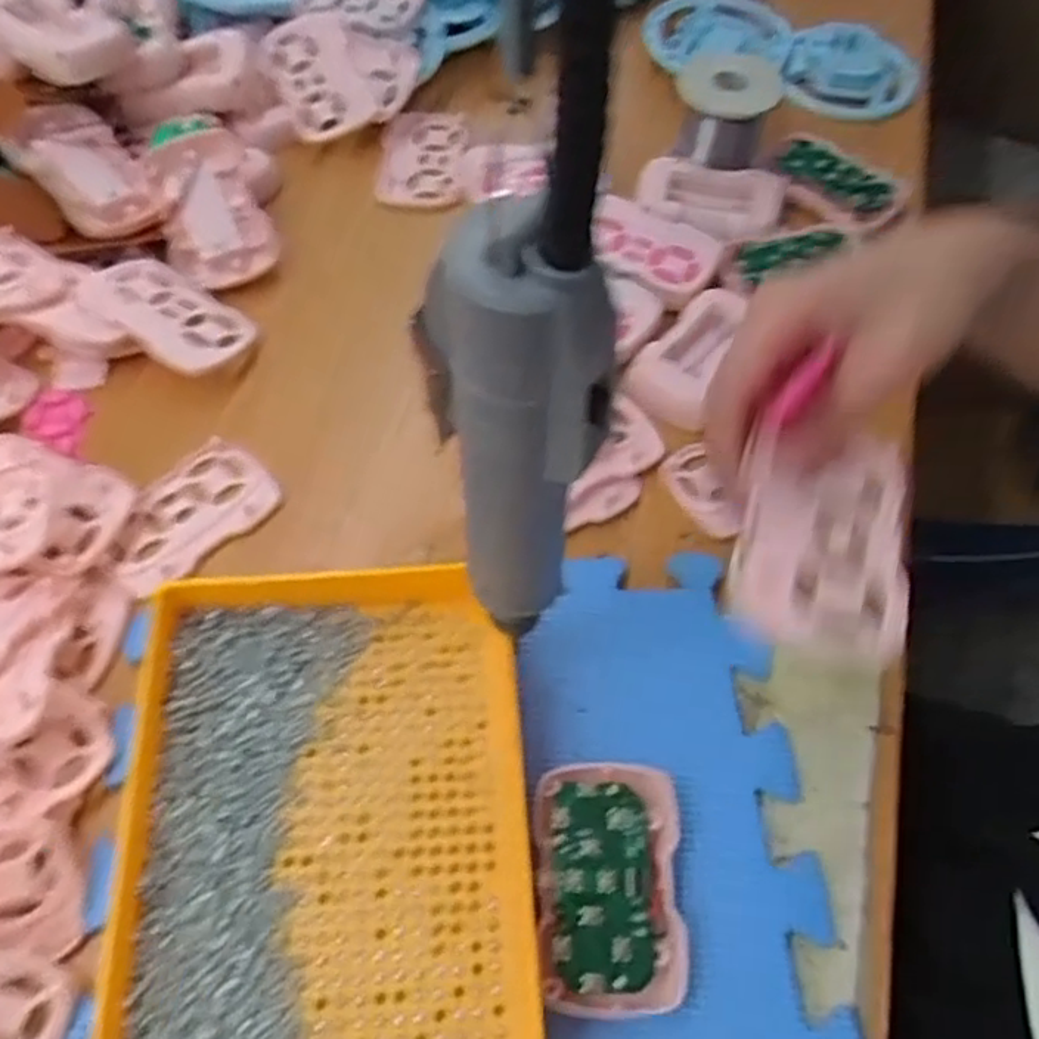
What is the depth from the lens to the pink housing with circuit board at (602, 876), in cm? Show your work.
Edge pixels: (602, 762), (619, 1020)
True span across the line of sight ≈ 9.9 cm
Span in pixels = sqrt((619 - 602)^2 + (1020 - 762)^2) = 259 px
Focal length ≈ 900 px
Distance from the camera = focal length * true span / span in pixels = 900 * 9.9 / 259 = 34.4 cm
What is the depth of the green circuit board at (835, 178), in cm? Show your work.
Edge pixels: (779, 148), (893, 202)
True span across the line of sight ≈ 8.0 cm
Span in pixels = sqrt((893 - 779)^2 + (202 - 148)^2) = 126 px
Distance from the camera = focal length * true span / span in pixels = 900 * 8.0 / 126 = 57.1 cm
